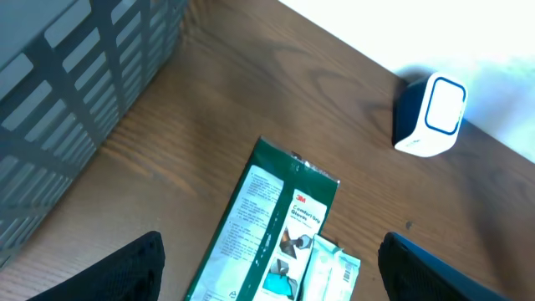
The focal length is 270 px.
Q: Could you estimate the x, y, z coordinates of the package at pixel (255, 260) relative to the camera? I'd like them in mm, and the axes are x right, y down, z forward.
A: (-17, 136, 336)
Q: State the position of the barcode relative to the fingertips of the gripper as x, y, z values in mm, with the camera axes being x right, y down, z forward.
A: (111, 127, 282)
